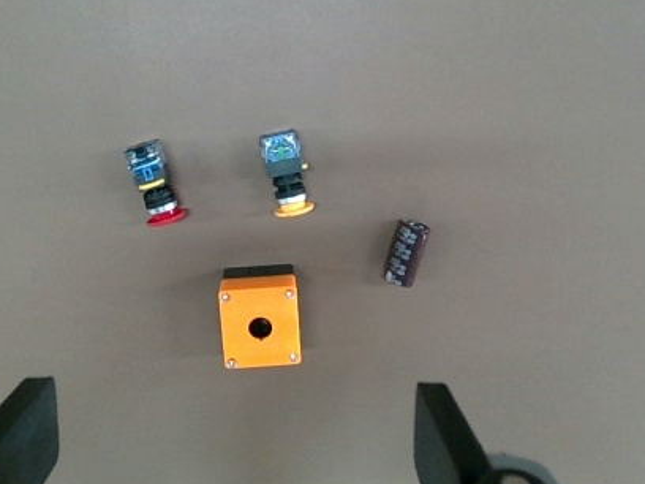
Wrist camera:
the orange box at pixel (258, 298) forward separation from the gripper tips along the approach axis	38.8 cm
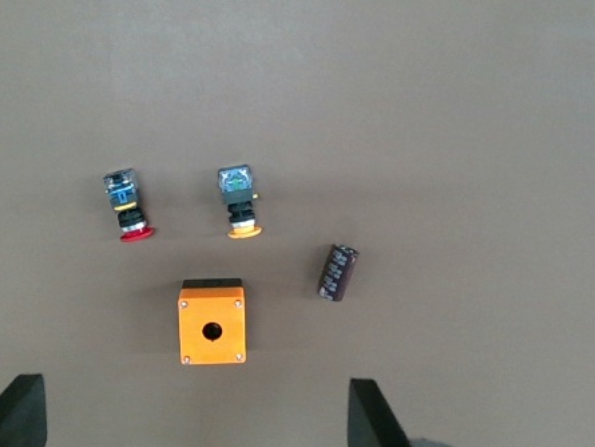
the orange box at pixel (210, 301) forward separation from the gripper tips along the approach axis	38.9 cm
